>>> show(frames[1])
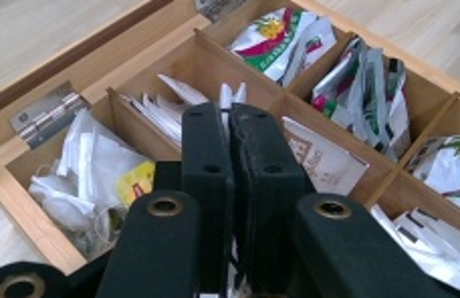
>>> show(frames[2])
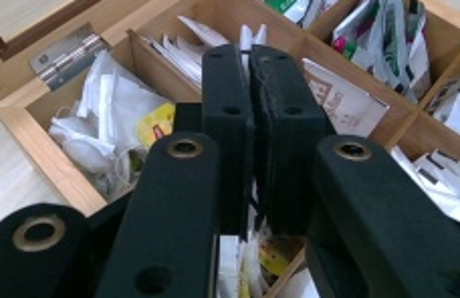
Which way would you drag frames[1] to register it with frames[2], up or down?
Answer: up
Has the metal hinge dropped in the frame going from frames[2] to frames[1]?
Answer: yes
